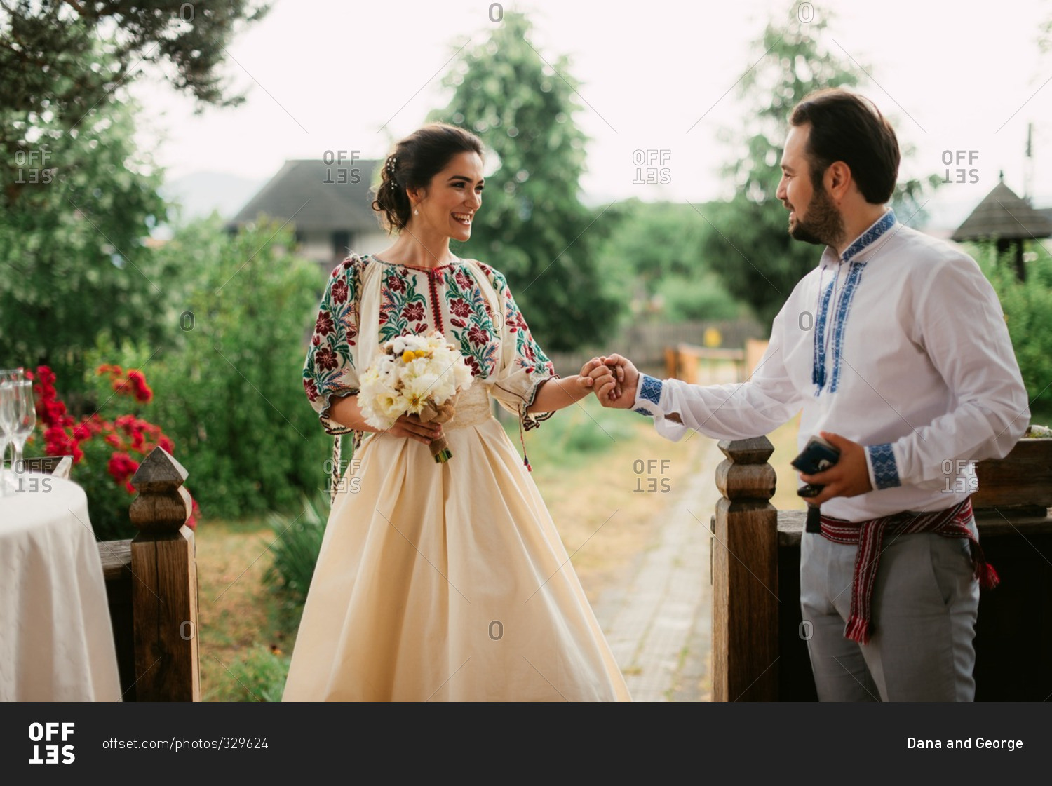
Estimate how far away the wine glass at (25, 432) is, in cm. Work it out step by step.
Edges: (26, 377), (22, 473)
Real size ~ 25.8 cm
Size in pixels = sqrt((26 - 22)**2 + (473 - 377)**2) = 96 px
Focal length ~ 850 px
Distance from the camera = focal length * real size / size in pixels = 850 * 25.8 / 96 = 228.4 cm
